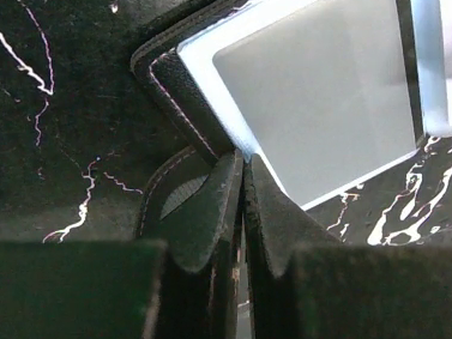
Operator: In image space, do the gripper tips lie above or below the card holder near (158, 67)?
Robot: The gripper tips appear below the card holder near (158, 67) in the photo.
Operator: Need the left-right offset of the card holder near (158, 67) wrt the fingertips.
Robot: Around 0.020 meters left.
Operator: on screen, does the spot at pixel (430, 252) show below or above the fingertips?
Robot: In the picture, the spot at pixel (430, 252) is below the fingertips.
